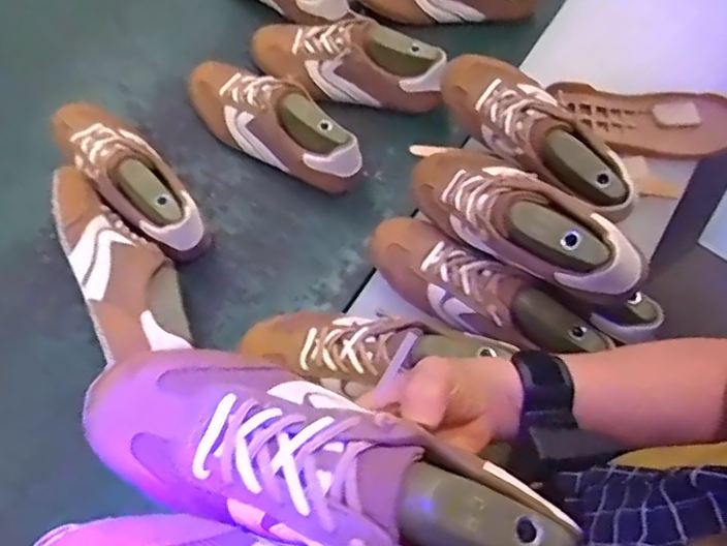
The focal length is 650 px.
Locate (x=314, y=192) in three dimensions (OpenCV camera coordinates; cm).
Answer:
(-6.2, -10.1, 81.3)

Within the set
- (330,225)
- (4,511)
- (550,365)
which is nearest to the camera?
(550,365)

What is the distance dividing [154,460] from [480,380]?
0.674 ft

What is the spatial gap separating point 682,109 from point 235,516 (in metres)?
0.727

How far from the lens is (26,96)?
86.3 centimetres

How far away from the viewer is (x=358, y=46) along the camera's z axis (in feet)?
2.633

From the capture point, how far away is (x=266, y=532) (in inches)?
12.58

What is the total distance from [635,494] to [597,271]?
0.259 meters

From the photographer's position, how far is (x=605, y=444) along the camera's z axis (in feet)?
1.334

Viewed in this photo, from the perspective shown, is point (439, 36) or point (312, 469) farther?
point (439, 36)

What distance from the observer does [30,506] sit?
64.6 centimetres

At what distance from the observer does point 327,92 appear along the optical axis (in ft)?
2.817

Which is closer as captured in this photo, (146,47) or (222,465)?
(222,465)

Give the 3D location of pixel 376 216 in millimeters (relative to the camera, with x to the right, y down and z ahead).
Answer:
(16, -70, 802)

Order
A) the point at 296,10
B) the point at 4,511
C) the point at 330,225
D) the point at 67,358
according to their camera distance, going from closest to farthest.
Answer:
the point at 4,511
the point at 67,358
the point at 330,225
the point at 296,10

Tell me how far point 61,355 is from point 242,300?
20.3 centimetres

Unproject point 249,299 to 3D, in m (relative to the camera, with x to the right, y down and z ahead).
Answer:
(-0.132, 0.031, 0.748)

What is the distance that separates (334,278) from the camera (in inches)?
29.46

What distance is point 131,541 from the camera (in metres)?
0.277

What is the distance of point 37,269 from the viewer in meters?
0.755

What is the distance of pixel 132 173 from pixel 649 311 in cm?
54.6

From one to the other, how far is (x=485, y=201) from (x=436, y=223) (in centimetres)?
9.6
